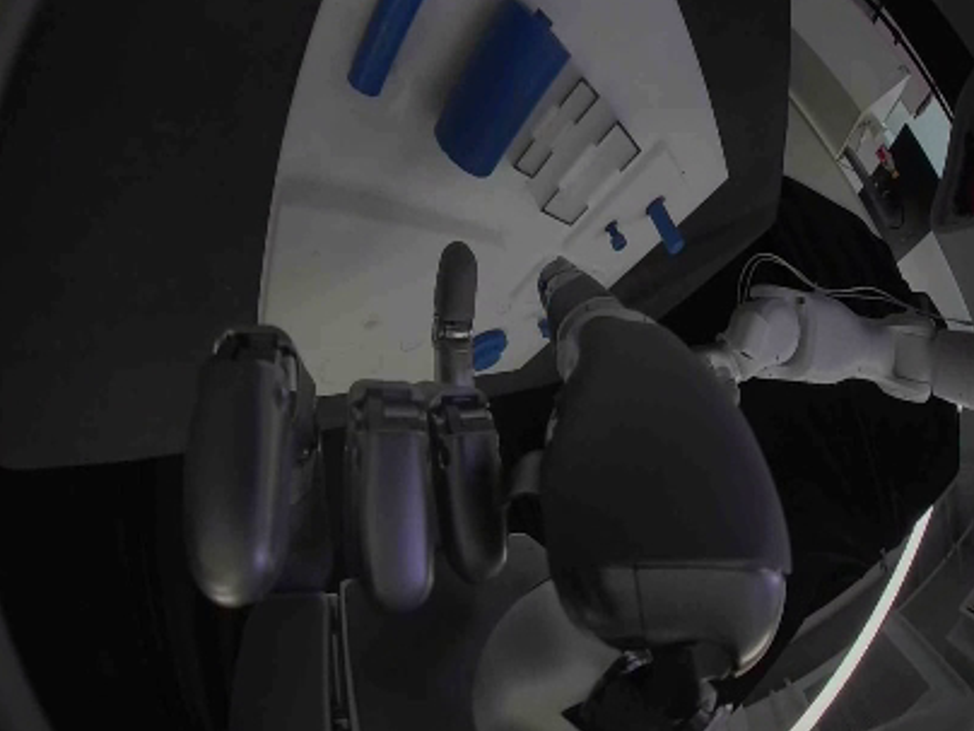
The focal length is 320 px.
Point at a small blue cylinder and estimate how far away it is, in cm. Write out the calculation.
Pixel: (519, 59)
Endpoints: (455, 162), (544, 15)
Size in the image = √((544 - 455)² + (162 - 15)²) = 172 px
Real size ≈ 6.0 cm
Distance = focal length · real size / size in the image = 320 · 6.0 / 172 = 11.2 cm
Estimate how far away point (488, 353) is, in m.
0.357
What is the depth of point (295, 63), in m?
0.089
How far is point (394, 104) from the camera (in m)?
0.122
